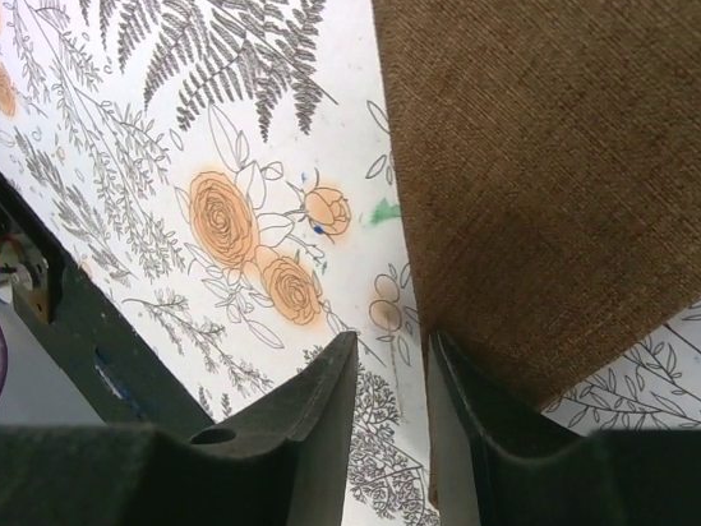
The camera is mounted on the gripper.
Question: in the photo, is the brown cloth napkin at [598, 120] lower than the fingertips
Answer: no

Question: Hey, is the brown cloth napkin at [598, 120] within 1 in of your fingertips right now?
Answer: no

